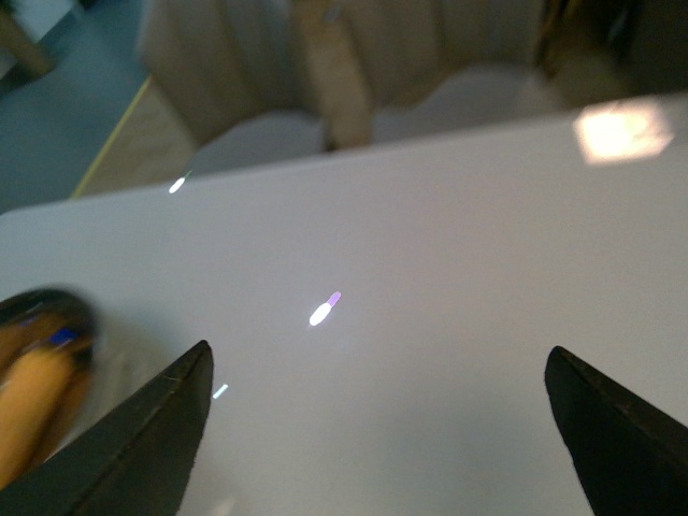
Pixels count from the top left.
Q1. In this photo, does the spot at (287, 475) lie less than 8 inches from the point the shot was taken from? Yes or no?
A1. No.

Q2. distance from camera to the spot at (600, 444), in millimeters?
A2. 82 millimeters.

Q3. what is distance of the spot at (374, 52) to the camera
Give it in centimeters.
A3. 100.0 centimeters.

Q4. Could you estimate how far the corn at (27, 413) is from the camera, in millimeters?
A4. 403 millimeters.

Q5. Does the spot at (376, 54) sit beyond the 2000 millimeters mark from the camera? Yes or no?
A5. No.

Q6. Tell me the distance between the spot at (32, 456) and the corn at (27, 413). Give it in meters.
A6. 0.042 meters.

